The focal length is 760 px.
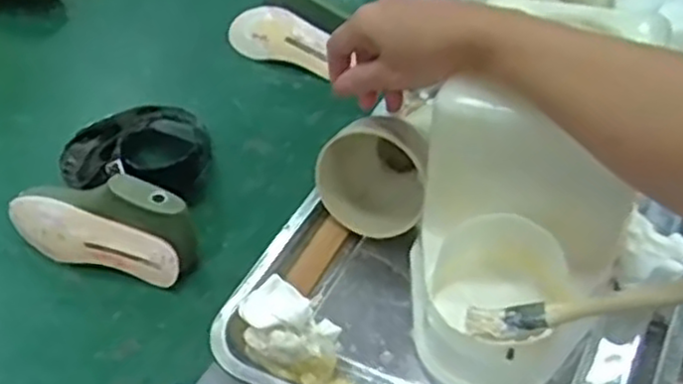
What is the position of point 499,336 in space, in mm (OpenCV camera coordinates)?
(98, 91, 480)

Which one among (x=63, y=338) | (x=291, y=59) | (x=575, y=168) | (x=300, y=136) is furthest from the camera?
(x=291, y=59)

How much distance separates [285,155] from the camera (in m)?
0.77

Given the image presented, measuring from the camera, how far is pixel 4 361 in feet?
1.95

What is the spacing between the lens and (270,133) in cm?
79.5

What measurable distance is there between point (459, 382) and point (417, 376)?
0.03 m

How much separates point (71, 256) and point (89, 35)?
0.40 m

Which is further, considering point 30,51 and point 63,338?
point 30,51

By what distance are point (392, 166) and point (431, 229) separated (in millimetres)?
104

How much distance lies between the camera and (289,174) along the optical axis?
74.8 centimetres

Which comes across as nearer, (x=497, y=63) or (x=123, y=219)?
(x=497, y=63)

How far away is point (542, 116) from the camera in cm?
46.5

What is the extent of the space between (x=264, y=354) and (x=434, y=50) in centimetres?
22.7

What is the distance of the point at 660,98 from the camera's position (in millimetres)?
408

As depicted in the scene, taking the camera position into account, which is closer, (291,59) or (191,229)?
(191,229)

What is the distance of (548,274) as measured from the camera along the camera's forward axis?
0.51 m

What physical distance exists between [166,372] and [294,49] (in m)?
0.43

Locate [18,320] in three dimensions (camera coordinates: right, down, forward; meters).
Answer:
(-0.280, 0.111, 0.625)

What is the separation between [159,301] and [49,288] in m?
0.11

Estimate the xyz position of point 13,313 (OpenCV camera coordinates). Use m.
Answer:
(-0.287, 0.105, 0.631)

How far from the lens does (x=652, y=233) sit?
0.57 meters

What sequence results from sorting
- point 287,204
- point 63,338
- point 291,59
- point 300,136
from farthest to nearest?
point 291,59, point 300,136, point 287,204, point 63,338

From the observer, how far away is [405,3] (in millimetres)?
513
